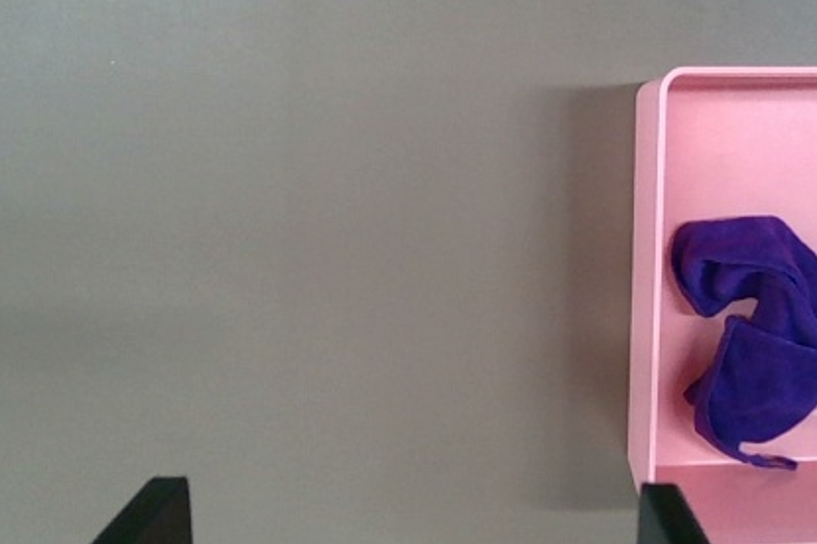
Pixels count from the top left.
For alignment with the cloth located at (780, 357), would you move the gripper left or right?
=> right
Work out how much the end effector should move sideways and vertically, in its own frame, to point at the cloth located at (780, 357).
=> 229 millimetres to the right, then 78 millimetres down
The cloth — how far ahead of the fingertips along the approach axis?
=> 360 millimetres
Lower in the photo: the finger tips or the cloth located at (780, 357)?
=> the finger tips
